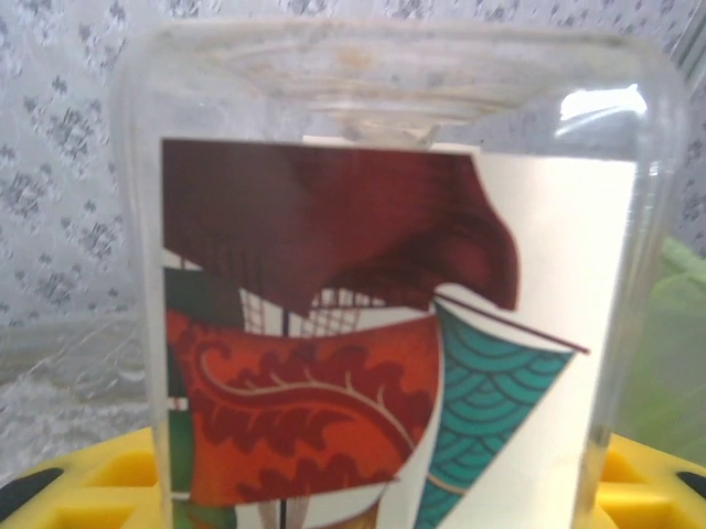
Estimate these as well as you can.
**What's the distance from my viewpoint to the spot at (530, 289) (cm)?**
5.1 cm, roughly.

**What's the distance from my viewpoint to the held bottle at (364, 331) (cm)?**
5.2 cm, roughly.

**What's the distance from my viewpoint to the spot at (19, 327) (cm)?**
50.7 cm, roughly.

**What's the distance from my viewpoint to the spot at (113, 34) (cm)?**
38.8 cm, roughly.

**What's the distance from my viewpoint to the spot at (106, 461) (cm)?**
6.4 cm, roughly.

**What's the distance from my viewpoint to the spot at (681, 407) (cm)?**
28.5 cm, roughly.

